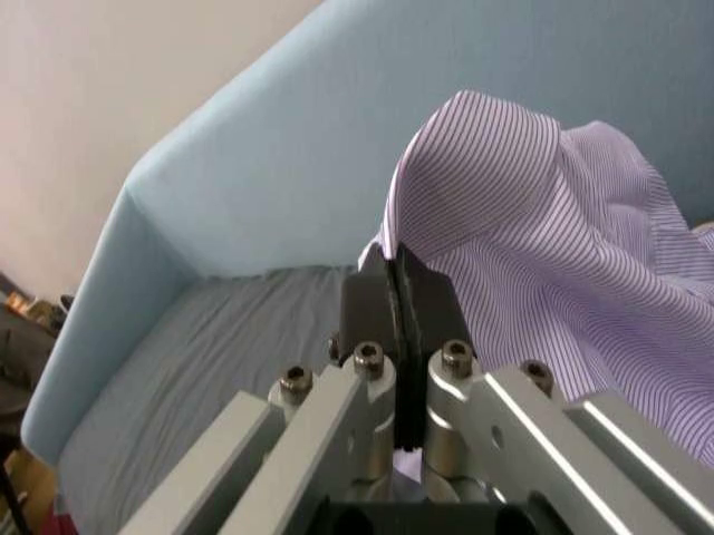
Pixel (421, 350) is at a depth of 9.9 cm.
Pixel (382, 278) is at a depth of 12.7 cm.
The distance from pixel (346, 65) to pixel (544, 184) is 49.7 cm.
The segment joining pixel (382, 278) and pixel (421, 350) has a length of 3.3 cm.
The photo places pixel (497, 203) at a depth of 15.5 cm.
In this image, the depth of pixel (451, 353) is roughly 9.2 cm.
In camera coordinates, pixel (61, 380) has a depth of 116.0 cm.
